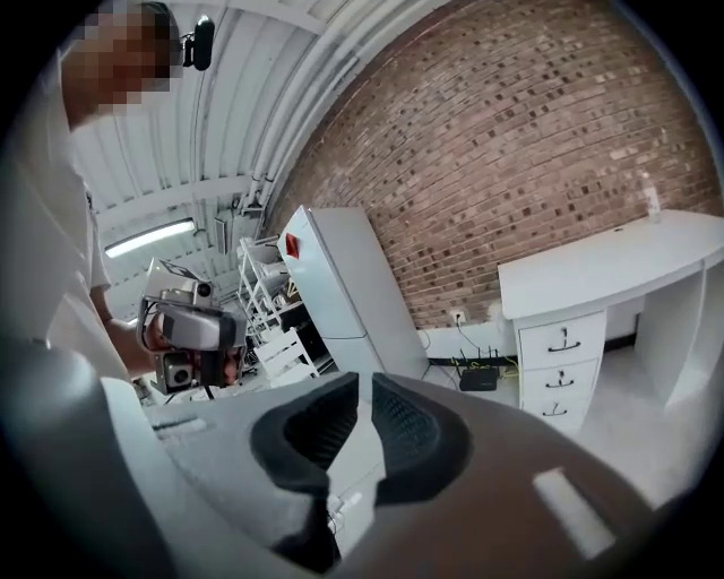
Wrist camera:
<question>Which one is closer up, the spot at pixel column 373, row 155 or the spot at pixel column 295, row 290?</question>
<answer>The spot at pixel column 373, row 155</answer>
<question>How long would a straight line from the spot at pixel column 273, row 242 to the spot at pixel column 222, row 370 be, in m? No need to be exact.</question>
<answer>2.32 m</answer>
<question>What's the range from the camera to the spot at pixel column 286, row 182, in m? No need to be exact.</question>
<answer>1.99 m</answer>
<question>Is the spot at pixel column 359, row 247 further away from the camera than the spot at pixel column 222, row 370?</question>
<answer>Yes</answer>
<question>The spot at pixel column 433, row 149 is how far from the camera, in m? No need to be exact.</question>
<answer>0.88 m</answer>
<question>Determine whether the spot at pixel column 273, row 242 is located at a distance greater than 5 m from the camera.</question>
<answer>No</answer>
